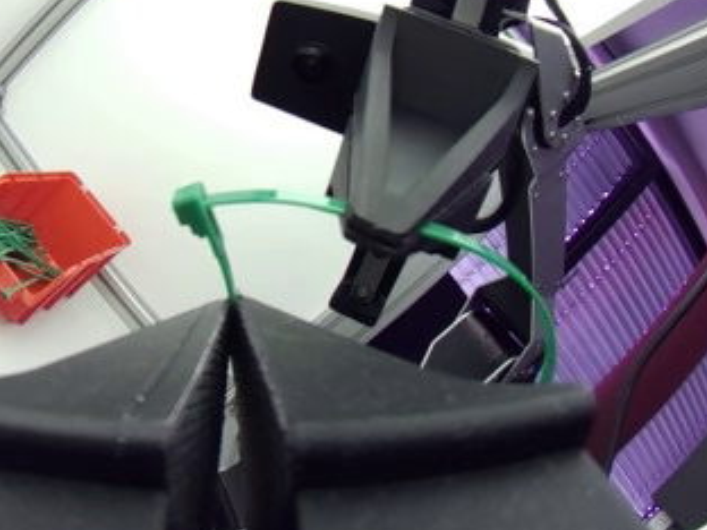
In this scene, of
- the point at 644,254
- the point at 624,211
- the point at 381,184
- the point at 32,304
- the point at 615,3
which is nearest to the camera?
the point at 381,184

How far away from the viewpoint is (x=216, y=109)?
0.761 m

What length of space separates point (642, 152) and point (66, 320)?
266.3 centimetres

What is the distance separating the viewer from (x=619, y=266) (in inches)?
100.44

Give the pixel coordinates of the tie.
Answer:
(275, 200)

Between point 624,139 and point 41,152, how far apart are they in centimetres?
264.2

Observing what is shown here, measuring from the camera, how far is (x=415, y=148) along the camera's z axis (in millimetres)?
119

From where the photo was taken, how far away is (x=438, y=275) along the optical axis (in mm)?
793

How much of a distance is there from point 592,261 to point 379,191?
108.25 inches

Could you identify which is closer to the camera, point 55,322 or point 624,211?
point 55,322

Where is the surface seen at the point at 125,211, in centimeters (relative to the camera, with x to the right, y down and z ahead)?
(-37.1, -8.1, 78.0)

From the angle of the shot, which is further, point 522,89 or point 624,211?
point 624,211

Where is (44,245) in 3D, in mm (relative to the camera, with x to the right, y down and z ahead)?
(-450, -16, 659)

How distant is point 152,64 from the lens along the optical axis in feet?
2.435

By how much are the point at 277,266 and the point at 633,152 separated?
2.347 m

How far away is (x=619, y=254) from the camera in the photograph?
2.543m

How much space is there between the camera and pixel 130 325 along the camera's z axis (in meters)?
0.767

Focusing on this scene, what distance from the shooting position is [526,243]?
0.340 m
